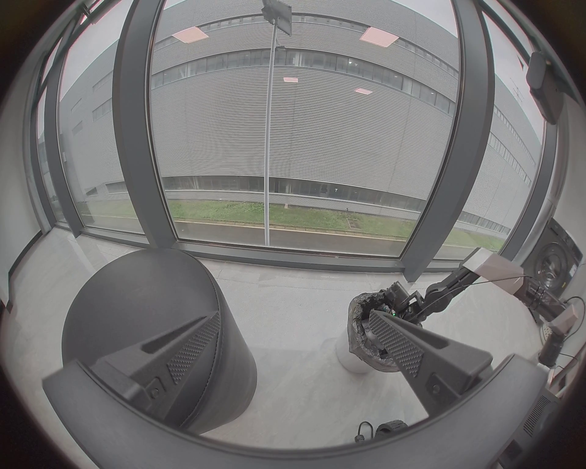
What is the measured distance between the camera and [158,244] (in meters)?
0.699

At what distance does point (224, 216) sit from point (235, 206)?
8.5cm

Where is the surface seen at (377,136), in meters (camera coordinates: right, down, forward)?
(0.341, -0.403, 0.535)

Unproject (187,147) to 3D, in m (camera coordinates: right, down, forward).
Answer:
(-0.471, -0.394, 0.572)

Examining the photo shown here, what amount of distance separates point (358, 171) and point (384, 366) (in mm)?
689

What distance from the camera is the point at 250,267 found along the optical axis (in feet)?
2.683

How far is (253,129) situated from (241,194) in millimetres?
290

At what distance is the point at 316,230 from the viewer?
804mm

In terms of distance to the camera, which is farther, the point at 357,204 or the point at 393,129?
the point at 357,204

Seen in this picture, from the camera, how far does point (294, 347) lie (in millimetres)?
514

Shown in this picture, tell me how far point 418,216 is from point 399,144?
41.5cm

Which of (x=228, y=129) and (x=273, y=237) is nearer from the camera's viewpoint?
(x=228, y=129)

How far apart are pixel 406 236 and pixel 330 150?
65.6 centimetres

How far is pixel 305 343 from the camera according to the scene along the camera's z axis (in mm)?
531

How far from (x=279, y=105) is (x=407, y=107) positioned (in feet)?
1.721

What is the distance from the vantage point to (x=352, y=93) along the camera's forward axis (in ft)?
1.469

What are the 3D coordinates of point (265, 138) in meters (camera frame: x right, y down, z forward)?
(-0.108, -0.386, 0.564)

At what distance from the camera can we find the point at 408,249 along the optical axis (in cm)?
82.3

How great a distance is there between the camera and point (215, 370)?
12.4 cm

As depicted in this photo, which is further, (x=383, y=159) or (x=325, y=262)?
(x=325, y=262)

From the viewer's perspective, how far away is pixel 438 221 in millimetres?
609
